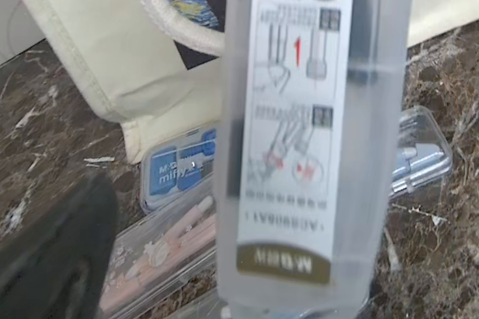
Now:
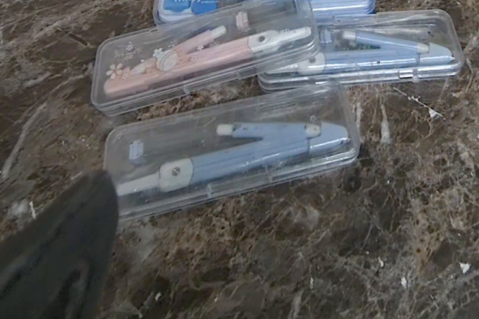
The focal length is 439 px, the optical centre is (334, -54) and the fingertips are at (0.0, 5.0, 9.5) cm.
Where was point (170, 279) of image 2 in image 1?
out of view
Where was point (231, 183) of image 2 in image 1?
out of view
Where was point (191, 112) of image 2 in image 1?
[192, 303]
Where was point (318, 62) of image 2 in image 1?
[309, 203]
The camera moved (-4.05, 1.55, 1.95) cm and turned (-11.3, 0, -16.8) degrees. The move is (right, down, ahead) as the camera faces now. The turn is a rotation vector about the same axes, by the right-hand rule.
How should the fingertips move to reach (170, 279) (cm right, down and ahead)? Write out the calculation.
Match in image 1: out of view, so can't triangulate
Depth by eye: about 21.6 cm
Right of the camera: about -8.1 cm
Down from the camera: about 15.4 cm
From the fingertips = (right, down, depth) - fingertips = (-8.1, 15.4, 21.6) - (0.0, 5.0, 9.5) = (-8.1, 10.4, 12.1) cm
Is that point where the fingertips would close? no
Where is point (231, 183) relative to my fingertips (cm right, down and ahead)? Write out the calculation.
Match in image 1: out of view, so can't triangulate
Depth by eye: about 23.8 cm
Right of the camera: about -5.6 cm
Down from the camera: about 12.1 cm
From the fingertips = (right, down, depth) - fingertips = (-5.6, 12.1, 23.8) - (0.0, 5.0, 9.5) = (-5.6, 7.1, 14.3) cm
Is that point where the fingertips would close? no
